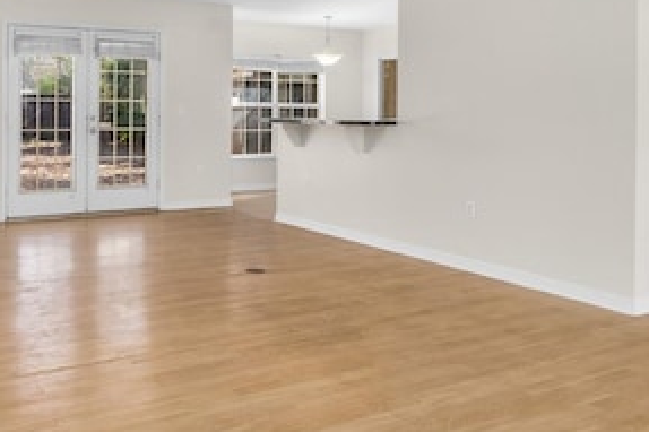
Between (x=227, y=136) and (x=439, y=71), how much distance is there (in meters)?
3.74

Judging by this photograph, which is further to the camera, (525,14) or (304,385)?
(525,14)

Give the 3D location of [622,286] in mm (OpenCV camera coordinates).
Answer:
(1668, 365, 4307)

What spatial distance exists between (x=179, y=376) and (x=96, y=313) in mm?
1075

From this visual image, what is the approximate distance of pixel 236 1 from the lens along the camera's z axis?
315 inches

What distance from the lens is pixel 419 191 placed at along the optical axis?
5.55 metres

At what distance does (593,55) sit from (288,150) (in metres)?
3.54

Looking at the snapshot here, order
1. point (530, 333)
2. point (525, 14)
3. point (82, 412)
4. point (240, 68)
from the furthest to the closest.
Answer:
point (240, 68)
point (525, 14)
point (530, 333)
point (82, 412)

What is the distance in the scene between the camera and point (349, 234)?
6.33 metres

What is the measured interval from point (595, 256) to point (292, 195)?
11.0 ft

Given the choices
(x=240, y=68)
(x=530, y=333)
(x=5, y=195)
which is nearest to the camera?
(x=530, y=333)

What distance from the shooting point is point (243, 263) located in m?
5.28

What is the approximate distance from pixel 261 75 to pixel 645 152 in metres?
6.48

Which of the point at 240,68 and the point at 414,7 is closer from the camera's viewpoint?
the point at 414,7

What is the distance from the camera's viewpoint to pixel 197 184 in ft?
26.9

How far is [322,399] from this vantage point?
2.87 m

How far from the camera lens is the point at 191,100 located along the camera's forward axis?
798 centimetres

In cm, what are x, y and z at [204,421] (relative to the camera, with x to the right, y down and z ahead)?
(-46, 75, 261)

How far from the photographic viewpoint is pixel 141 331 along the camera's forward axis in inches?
141

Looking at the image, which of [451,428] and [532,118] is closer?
[451,428]

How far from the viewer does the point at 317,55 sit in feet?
31.9

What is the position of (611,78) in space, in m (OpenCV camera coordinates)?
(1.65, -0.84, 4.22)

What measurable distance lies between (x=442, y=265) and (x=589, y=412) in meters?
2.46
